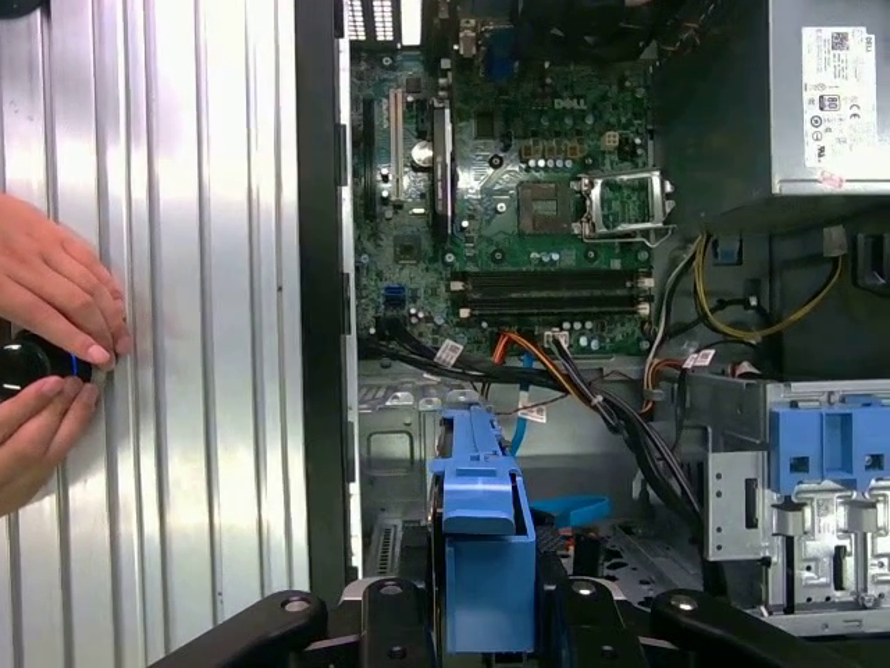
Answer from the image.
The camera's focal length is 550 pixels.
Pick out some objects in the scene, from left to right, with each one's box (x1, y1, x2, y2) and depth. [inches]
green motherboard: [352, 50, 652, 355]; 17.3 in
metal power supply: [655, 0, 890, 234]; 12.0 in

